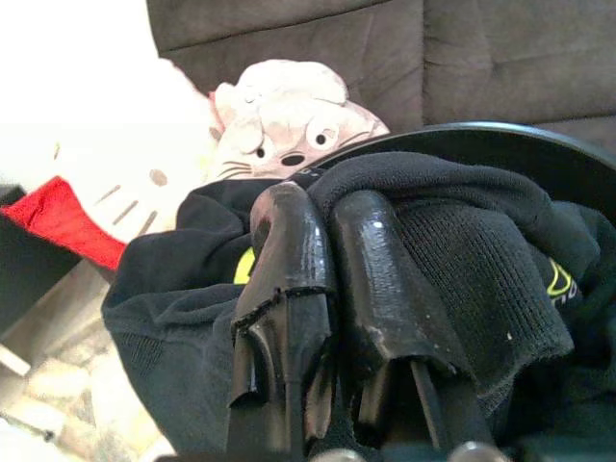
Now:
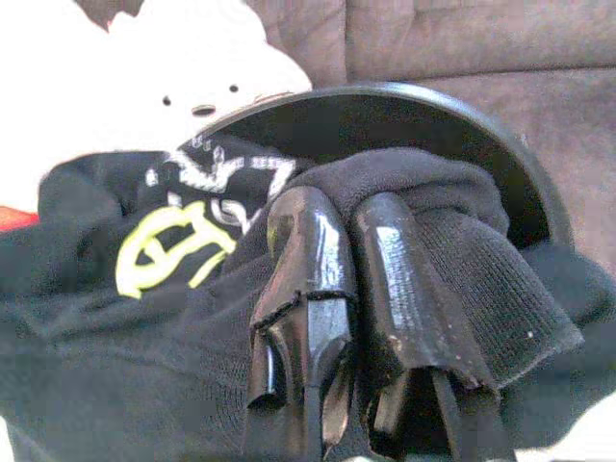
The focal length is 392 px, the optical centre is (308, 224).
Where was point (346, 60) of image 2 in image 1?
[424, 111]
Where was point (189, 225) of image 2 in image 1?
hidden
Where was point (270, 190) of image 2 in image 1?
hidden
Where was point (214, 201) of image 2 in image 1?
hidden
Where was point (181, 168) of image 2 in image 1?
hidden
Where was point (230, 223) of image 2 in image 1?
hidden
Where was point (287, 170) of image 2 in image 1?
hidden
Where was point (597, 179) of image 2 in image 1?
out of view
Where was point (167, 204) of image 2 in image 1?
hidden
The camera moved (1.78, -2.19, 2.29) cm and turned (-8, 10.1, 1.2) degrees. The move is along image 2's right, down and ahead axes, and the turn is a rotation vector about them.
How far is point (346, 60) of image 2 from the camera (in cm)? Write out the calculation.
In image 1: (424, 111)
Lens distortion: small
With the camera's turn undone = (424, 111) rotated by (8, -10.1, -1.2) degrees = (353, 52)
Shift in y = 52 − 60 = -8 px, too small to triangulate
Estimated depth ≈ 84.1 cm
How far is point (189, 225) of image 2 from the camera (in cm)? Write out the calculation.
In image 1: hidden, so can't triangulate
Estimated depth ≈ 24.1 cm
